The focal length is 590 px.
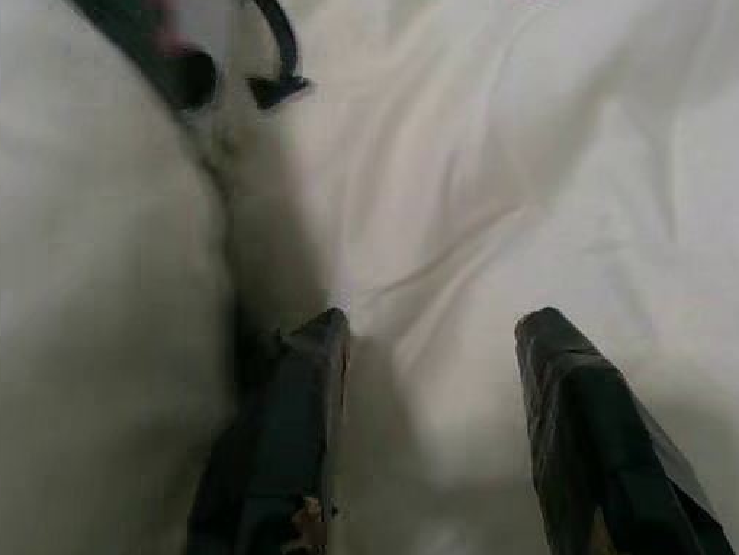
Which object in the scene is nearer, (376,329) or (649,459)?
(649,459)

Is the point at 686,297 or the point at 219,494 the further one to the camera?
the point at 686,297

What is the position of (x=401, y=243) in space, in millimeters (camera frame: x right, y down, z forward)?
(7, -8, 136)

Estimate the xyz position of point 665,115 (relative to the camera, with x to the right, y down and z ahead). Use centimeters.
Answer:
(7.3, -4.0, 14.5)

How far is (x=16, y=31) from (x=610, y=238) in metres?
0.118

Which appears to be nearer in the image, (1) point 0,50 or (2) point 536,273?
(1) point 0,50

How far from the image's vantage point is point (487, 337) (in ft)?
0.405

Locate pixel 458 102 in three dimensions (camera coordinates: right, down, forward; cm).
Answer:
(2.3, -4.5, 15.2)

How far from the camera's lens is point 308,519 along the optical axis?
6.8 cm

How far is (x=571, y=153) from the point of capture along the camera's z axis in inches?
5.57

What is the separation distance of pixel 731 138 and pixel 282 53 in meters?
0.122

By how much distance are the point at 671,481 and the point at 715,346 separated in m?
0.060

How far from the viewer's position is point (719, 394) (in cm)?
11.1

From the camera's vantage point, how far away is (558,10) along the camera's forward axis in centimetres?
16.3

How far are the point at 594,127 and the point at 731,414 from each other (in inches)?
2.83

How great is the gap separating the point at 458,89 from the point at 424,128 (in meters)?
0.016

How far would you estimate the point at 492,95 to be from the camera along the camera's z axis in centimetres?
15.0

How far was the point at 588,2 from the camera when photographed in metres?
0.161

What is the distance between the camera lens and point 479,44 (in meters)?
0.163

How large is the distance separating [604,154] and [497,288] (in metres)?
0.044

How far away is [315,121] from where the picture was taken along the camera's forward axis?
16.1 centimetres
